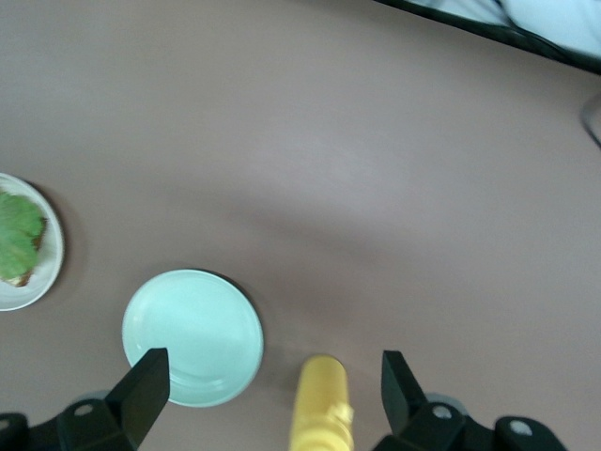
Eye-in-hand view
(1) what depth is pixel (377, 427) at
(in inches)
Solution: 20.6
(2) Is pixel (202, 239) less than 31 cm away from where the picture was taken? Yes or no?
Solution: No
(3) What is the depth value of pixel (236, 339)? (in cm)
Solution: 51.5
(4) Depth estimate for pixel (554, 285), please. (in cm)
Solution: 48.4
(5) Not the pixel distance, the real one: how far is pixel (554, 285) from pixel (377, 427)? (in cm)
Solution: 31.6
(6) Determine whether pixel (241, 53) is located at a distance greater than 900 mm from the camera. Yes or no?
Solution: No
